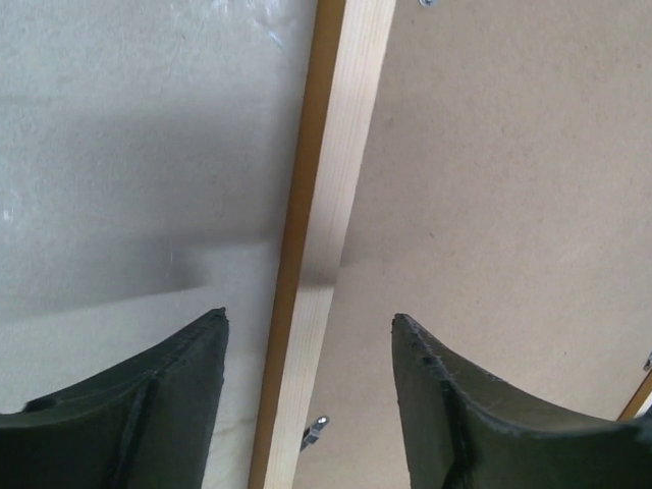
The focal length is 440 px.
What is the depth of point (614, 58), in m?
0.184
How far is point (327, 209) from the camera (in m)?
0.155
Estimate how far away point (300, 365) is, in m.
0.187
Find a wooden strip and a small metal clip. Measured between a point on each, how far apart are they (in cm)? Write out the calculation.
Wooden strip: at (352, 24), depth ≈ 12.7 cm
Small metal clip: at (313, 432), depth ≈ 22.5 cm
Offset in the image plane ≈ 16.1 cm
Depth offset = 22.5 - 12.7 = 9.8 cm
Distance = √(offset in the image plane² + depth offset²) = √(16.1² + 9.8²) = 18.8 cm
